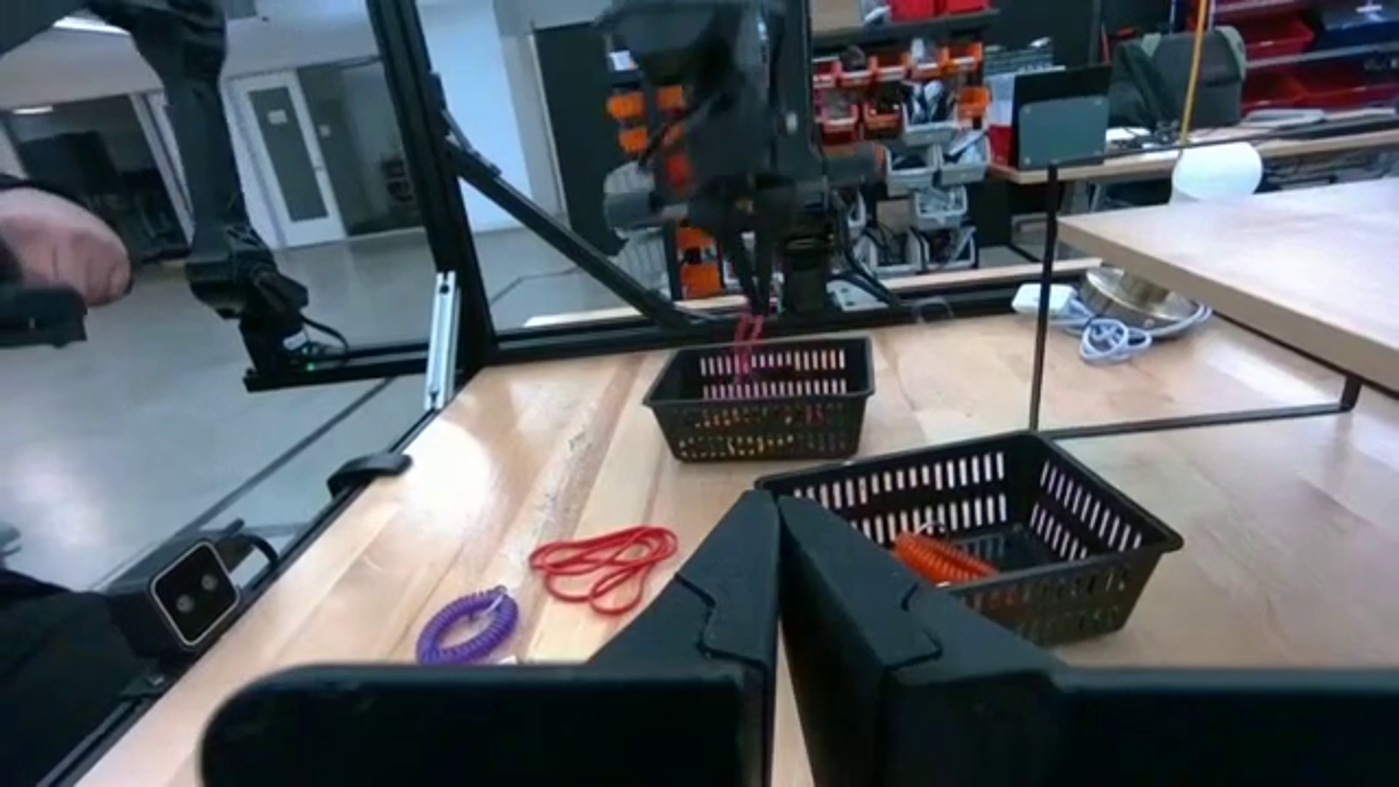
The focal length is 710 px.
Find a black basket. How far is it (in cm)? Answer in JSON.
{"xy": [774, 414], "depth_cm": 47.8}
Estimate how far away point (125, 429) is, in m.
3.187
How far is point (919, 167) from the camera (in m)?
2.165
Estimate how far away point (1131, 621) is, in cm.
31.5
